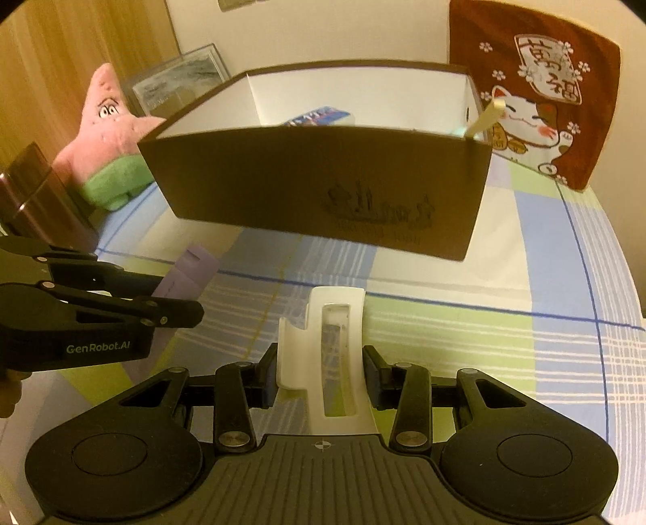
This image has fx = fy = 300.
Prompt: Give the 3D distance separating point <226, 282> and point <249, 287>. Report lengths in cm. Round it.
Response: ~3cm

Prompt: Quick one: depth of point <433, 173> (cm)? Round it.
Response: That's 19cm.

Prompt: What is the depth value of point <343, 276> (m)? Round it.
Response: Its depth is about 0.26m.

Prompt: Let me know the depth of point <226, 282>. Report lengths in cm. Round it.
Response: Depth: 28cm.

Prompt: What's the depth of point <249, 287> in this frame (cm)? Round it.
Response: 27cm.

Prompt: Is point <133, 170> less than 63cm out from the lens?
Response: yes

